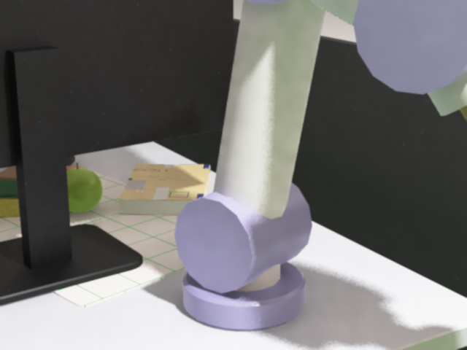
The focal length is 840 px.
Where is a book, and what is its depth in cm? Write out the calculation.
Position in the image: (163, 188)
Edges: (123, 189), (208, 189)
Size in pixels = 208 - 123 = 85 px
Actual size ≈ 13.1 cm
Distance from the camera = focal length · actual size / size in pixels = 840 · 13.1 / 85 = 129.5 cm
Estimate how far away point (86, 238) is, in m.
1.142
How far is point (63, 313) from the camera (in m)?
0.957
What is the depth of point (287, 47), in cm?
82.3
